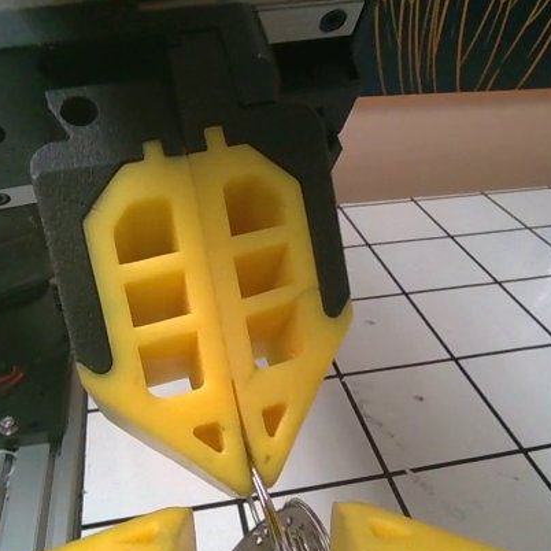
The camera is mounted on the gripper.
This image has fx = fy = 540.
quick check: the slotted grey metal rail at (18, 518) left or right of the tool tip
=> Left
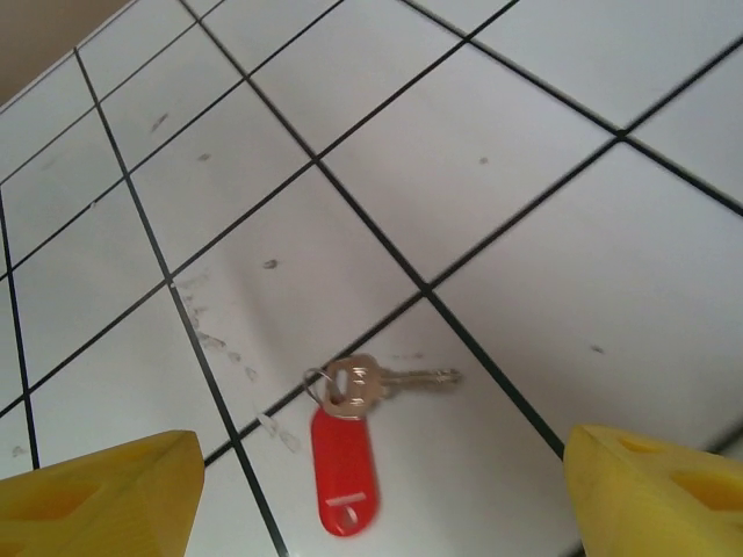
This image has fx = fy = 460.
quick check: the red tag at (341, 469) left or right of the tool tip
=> Left
